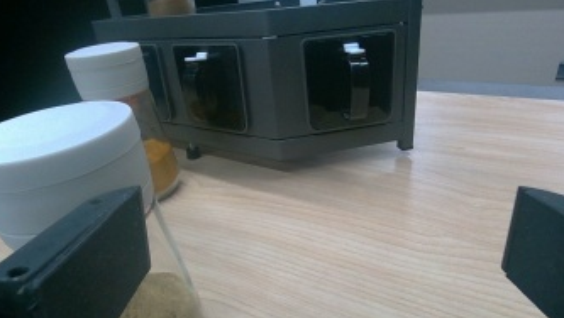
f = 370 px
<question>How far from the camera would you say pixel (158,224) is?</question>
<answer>Approx. 5.3 inches</answer>
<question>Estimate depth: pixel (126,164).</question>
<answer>Approx. 5.0 inches</answer>
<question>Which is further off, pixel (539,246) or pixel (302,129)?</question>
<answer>Pixel (302,129)</answer>
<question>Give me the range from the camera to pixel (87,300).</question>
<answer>Approx. 2.6 inches</answer>
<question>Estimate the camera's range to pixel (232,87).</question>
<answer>Approx. 12.9 inches</answer>
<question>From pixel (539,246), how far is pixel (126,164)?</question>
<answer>Approx. 4.8 inches</answer>
